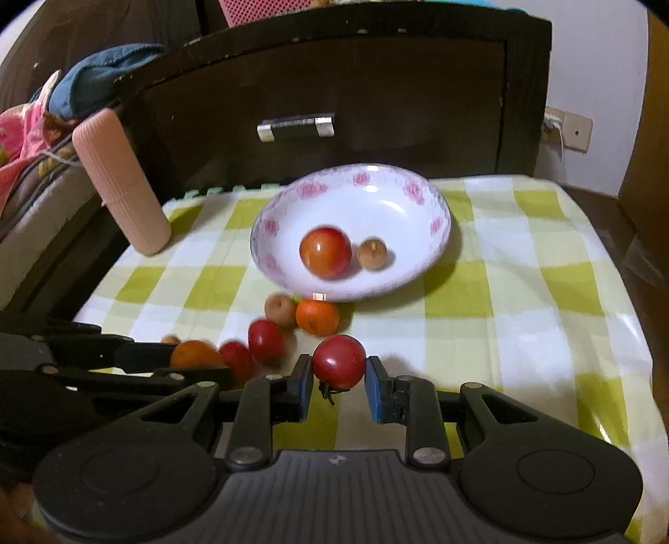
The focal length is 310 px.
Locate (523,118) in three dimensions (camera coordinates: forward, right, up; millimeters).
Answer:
(251, 199, 185)

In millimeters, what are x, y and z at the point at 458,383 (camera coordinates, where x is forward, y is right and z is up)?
(200, 85, -65)

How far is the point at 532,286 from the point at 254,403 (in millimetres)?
242

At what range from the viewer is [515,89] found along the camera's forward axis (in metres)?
0.231

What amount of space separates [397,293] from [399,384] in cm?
16.1

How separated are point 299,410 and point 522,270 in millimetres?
237

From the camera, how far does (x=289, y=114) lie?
12.52 inches

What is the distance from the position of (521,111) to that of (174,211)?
1.541ft

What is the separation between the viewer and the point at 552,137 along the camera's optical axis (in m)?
0.560

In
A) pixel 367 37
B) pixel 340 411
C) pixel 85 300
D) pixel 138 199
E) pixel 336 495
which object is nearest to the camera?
pixel 336 495

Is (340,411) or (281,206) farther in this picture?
(281,206)

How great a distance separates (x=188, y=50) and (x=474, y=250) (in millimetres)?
396

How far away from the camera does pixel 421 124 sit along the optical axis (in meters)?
0.297

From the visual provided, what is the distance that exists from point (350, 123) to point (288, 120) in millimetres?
71

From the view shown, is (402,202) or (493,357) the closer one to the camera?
(493,357)

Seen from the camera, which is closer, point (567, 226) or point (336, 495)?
point (336, 495)

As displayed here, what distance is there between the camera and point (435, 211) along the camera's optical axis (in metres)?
0.277

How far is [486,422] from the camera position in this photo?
0.066 metres

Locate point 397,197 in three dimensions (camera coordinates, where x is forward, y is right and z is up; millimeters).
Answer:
(316, 64, 99)

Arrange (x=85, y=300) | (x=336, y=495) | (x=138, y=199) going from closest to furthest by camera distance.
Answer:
(x=336, y=495), (x=138, y=199), (x=85, y=300)

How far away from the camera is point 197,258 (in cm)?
33.0

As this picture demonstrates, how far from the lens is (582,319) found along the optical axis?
199 millimetres

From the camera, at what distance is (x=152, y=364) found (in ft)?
0.536
